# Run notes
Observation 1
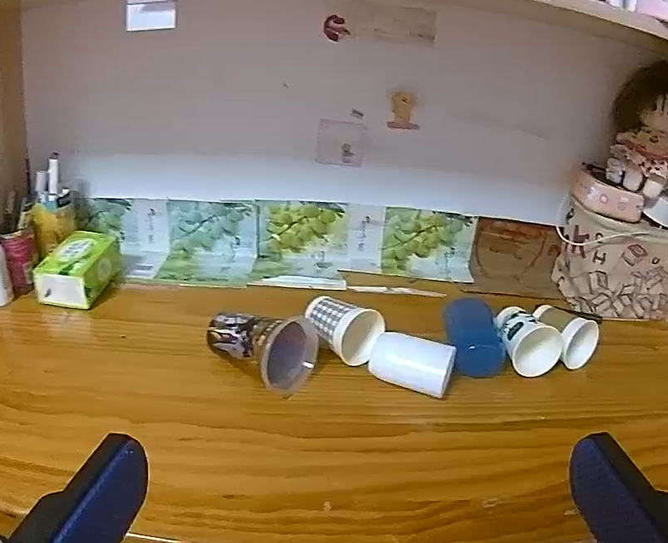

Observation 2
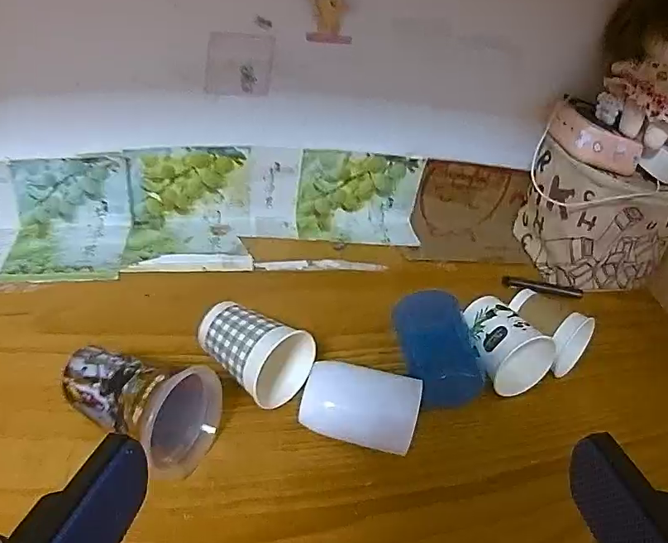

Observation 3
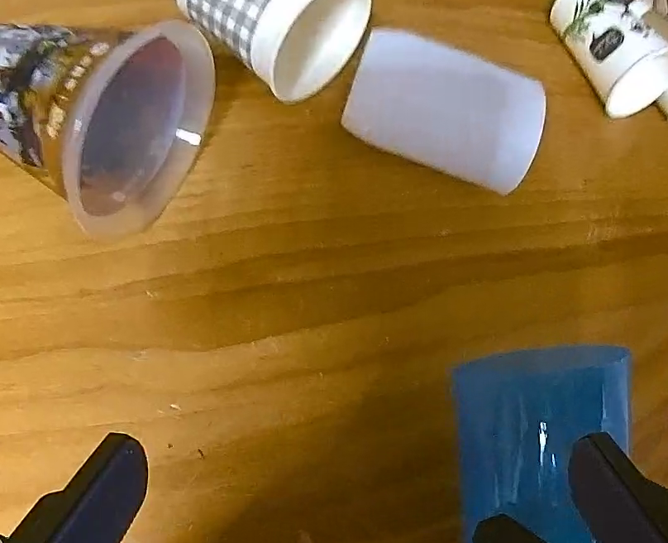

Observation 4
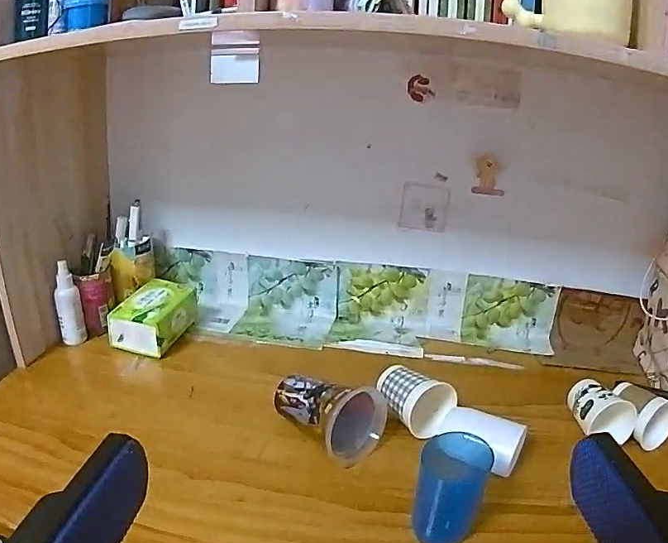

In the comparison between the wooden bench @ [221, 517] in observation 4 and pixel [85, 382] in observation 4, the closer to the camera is the wooden bench @ [221, 517] in observation 4.
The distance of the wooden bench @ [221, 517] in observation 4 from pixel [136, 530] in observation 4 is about 8.5 cm.
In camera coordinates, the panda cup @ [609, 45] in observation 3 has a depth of 27.3 cm.
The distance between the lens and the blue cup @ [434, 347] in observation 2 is 43.3 cm.
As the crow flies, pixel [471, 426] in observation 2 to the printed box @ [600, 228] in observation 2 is 30.4 cm.
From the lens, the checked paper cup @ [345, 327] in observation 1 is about 57.8 cm away.
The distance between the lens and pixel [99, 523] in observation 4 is 8.2 cm.
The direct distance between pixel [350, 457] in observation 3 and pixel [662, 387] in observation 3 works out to 19.3 cm.
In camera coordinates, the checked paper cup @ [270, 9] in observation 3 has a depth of 20.0 cm.
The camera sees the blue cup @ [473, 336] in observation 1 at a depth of 59.5 cm.
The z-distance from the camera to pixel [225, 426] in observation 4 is 57.5 cm.
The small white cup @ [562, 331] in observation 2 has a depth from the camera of 46.2 cm.
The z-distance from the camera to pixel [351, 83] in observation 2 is 54.5 cm.
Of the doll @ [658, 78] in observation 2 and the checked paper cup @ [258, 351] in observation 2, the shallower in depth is the checked paper cup.
